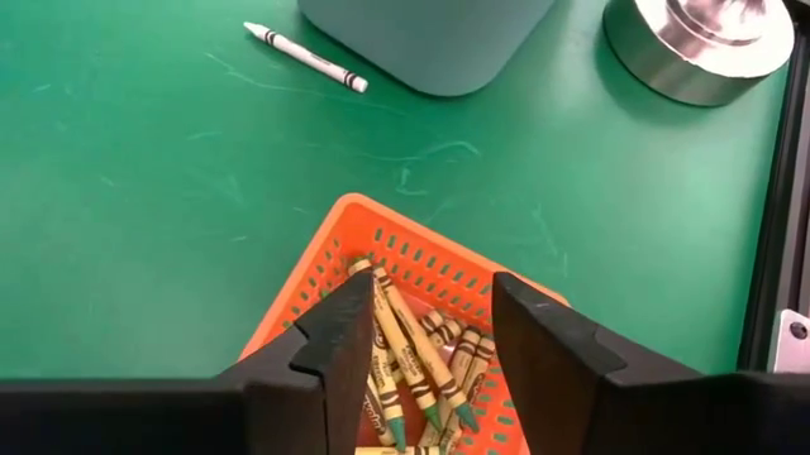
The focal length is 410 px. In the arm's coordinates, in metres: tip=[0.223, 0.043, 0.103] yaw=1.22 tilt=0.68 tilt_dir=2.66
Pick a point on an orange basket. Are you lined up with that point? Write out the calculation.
Orange basket: at (418, 258)
Where the gripper would land if it went straight down: (403, 323)
Error right in the image ≈ 0.005 m
Error up in the image ≈ 0.029 m
Image right, in the arm's axes = (cos(yaw), sin(yaw)) = (cos(1.22), sin(1.22)) = (0.344, 0.939)
Image up, in the arm's axes = (-sin(yaw), cos(yaw)) = (-0.939, 0.344)
Move = error right · image right + error up · image up = 0.005 · (0.344, 0.939) + 0.029 · (-0.939, 0.344) = (-0.026, 0.015) m
Goal = tip + move = (0.223, 0.043) + (-0.026, 0.015) = (0.197, 0.058) m
Distance to move = √((-0.026)² + 0.015²) = 0.030 m
Lined up (within 0.02 m)? 0.030 ≥ 0.02, so no
